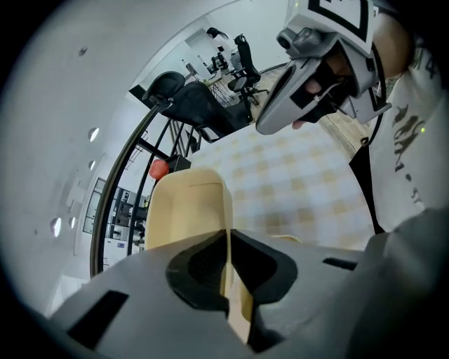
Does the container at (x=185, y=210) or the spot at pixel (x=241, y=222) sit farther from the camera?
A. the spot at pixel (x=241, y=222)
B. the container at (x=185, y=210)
A.
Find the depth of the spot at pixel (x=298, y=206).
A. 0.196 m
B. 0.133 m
A.
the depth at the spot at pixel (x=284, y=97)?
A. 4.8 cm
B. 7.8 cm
B.
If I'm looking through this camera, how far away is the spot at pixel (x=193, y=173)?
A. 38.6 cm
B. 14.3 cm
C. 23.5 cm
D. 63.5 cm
B.
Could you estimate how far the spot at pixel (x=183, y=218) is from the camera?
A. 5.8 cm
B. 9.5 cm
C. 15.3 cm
C.
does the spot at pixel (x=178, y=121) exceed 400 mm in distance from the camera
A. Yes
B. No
A.
